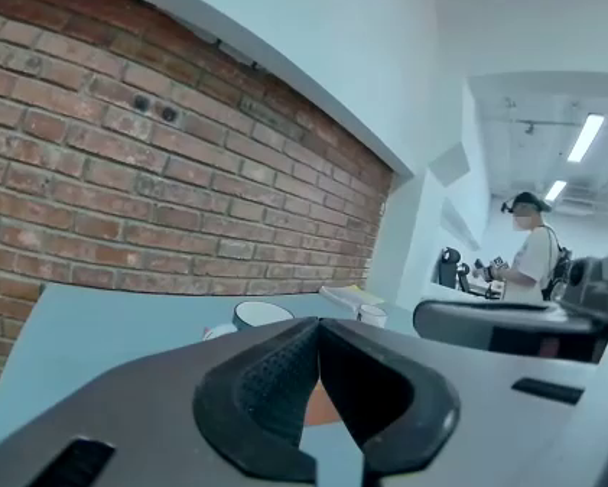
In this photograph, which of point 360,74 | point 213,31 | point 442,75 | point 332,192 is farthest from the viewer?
point 442,75

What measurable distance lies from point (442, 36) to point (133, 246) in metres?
1.989

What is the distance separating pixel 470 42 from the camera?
2.641ft

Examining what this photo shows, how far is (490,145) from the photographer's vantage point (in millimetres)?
2588

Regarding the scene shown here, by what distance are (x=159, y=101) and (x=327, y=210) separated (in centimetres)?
64.5

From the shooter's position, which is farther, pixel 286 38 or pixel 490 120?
pixel 490 120

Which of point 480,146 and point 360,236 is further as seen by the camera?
point 480,146

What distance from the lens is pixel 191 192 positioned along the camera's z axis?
50.5 centimetres

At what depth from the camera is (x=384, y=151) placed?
0.834 metres

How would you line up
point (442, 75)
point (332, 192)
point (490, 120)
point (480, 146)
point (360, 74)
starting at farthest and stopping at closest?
point (480, 146) → point (490, 120) → point (442, 75) → point (332, 192) → point (360, 74)

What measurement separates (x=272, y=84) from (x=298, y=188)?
1.124 ft

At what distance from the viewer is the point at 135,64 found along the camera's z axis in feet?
1.060

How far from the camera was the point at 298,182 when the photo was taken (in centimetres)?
71.2

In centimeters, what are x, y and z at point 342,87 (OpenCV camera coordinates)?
(11.6, -47.0, 55.6)

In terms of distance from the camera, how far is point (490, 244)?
153.81 inches

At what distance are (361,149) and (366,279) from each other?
2.212 feet

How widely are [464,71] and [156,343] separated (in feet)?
5.750

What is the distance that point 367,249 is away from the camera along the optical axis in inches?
43.30

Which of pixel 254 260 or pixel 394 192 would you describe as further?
pixel 394 192

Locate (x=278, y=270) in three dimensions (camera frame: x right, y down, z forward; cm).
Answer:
(-8.9, 9.5, 75.0)

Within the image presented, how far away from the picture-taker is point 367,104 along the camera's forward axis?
64.4 centimetres

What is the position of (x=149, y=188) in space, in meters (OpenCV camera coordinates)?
(-0.358, -0.118, 0.437)

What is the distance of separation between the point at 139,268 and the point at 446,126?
136.8 centimetres
